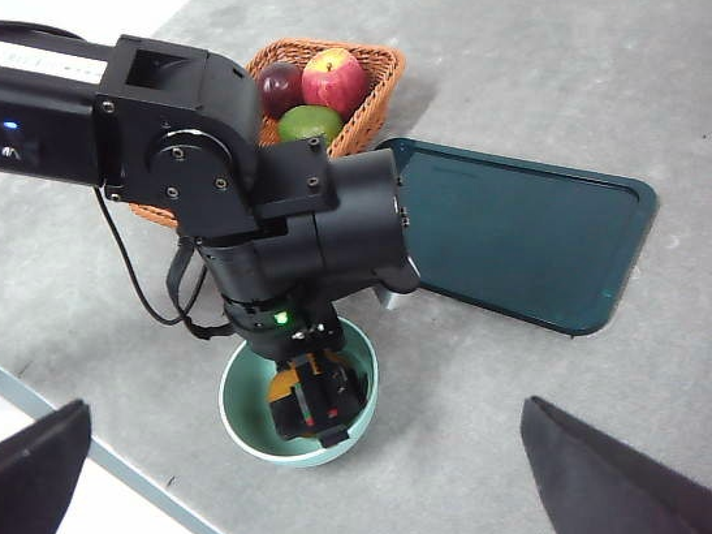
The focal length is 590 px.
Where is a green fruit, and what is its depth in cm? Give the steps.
Position in the image: (302, 121)
Edge pixels: (279, 122), (341, 126)
Size in pixels = sqrt((341 - 279)^2 + (126 - 122)^2) = 62 px
Actual size: about 6.7 cm
Distance from the camera = focal length * actual size / size in pixels = 590 * 6.7 / 62 = 63.8 cm
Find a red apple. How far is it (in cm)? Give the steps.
Position in the image: (335, 78)
Edge pixels: (306, 68), (366, 93)
Size in pixels = sqrt((366 - 306)^2 + (93 - 68)^2) = 65 px
Actual size: about 6.9 cm
Distance from the camera = focal length * actual size / size in pixels = 590 * 6.9 / 65 = 62.6 cm
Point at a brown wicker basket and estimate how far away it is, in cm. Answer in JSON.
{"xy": [383, 63], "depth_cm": 62.7}
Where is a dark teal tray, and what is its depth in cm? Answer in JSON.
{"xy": [531, 241], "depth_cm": 50.0}
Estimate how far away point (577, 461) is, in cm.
10.0
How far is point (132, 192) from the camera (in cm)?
28.1
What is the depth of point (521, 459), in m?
0.402
